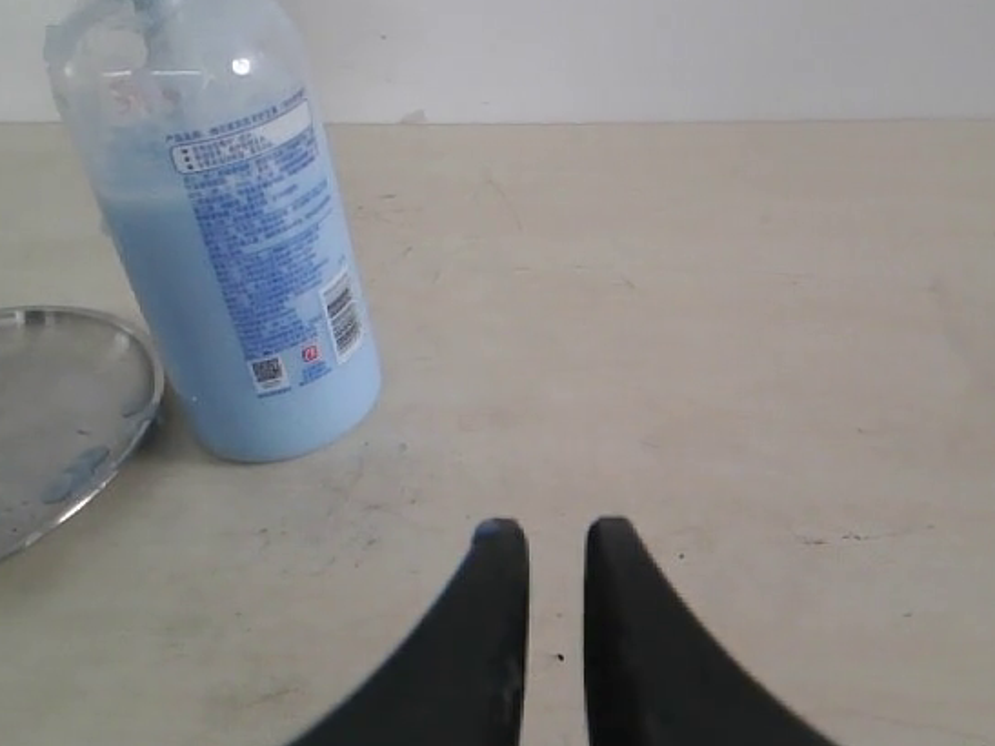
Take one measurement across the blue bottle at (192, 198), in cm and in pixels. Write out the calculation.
Actual size ≈ 8.5 cm
Endpoints: (106, 228), (330, 153)
Apparent size = √((330 − 106)² + (228 − 153)²) = 236 px
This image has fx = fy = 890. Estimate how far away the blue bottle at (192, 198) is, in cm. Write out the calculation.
Depth = focal length × actual size / apparent size = 890 × 8.5 / 236 = 32.1 cm
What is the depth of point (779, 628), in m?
0.310
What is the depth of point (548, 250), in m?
0.525
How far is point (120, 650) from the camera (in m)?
0.320
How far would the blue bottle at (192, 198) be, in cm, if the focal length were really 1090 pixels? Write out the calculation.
Depth = focal length × actual size / apparent size = 1090 × 8.5 / 236 = 39.3 cm
